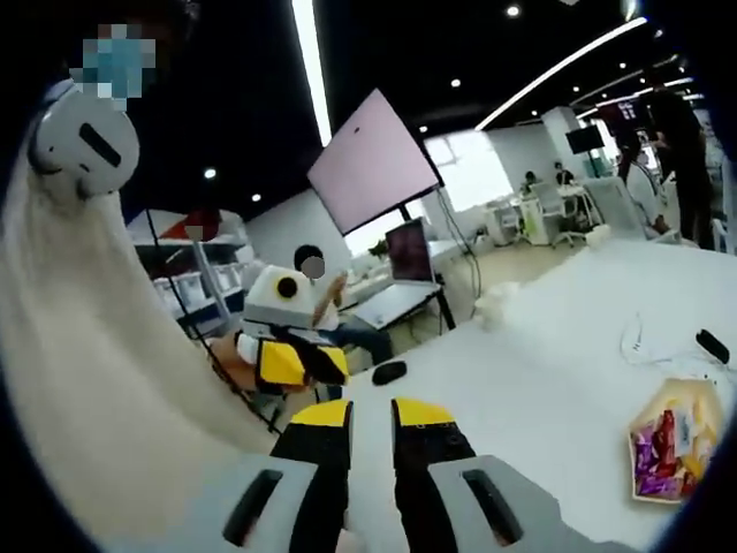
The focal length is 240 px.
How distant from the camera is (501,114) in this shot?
403.2 centimetres

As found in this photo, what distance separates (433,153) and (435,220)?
4.934 ft

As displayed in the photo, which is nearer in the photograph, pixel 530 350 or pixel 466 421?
pixel 466 421

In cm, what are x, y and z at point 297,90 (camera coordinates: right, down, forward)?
(-82.7, -215.1, 196.2)

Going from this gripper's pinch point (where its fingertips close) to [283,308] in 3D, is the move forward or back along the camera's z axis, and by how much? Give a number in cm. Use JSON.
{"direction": "forward", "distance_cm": 11.8}

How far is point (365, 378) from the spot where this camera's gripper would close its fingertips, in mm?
585

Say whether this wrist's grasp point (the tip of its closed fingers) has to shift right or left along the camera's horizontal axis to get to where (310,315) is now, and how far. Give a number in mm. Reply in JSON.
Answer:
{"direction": "left", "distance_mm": 80}

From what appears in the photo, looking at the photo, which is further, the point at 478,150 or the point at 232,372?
the point at 478,150

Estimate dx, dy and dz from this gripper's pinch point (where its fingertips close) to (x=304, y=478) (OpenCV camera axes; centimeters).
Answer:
(-2.9, -0.4, -8.0)

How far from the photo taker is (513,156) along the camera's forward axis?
4.438 m

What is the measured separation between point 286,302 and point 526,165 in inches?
246.96

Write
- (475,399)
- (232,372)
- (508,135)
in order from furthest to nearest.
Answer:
1. (508,135)
2. (475,399)
3. (232,372)

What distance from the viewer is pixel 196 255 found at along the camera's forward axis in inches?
68.14

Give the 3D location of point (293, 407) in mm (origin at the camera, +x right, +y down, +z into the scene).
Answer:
(-764, 1169, 2052)

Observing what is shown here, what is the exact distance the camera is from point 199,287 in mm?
1670

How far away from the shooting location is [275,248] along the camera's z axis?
15.075 ft

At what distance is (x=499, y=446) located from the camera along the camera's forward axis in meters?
0.280

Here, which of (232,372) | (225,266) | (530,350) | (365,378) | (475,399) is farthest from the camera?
(225,266)

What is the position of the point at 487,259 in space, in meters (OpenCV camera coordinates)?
(2.026, -0.452, 3.961)

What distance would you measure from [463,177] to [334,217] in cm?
457.0

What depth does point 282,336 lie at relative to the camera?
0.785 ft

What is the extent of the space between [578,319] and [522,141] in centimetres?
613.3

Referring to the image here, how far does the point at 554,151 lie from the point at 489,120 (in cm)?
207.9

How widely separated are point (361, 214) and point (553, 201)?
331.7 cm

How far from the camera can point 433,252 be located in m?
2.284

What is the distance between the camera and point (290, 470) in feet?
0.164

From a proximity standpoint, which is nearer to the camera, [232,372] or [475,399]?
[232,372]
